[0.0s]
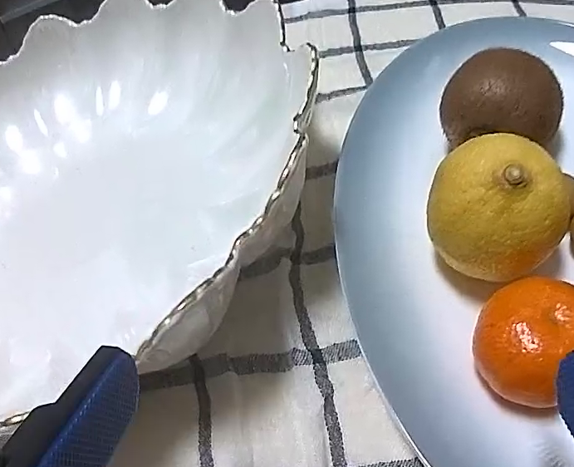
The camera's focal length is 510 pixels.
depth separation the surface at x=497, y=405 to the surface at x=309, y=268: 6.2 centimeters.
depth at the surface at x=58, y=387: 20.6 centimeters.
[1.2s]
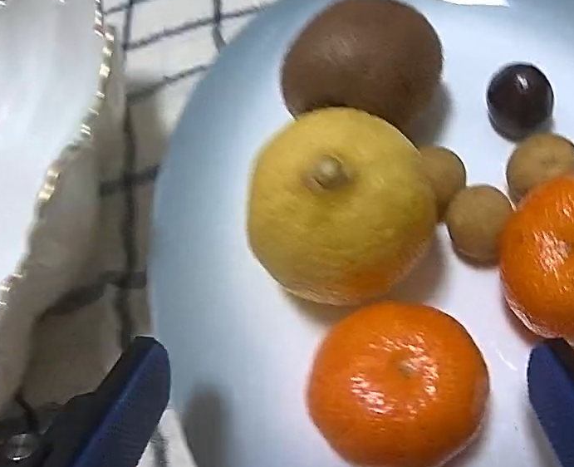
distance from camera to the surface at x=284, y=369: 15.5 centimeters.
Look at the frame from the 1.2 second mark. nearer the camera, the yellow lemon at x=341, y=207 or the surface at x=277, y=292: The yellow lemon at x=341, y=207.
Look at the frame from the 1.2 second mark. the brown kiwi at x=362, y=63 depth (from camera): 16.2 centimeters.
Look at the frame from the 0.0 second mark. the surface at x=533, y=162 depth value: 15.8 centimeters.
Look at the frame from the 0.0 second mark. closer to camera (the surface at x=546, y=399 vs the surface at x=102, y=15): The surface at x=546, y=399.
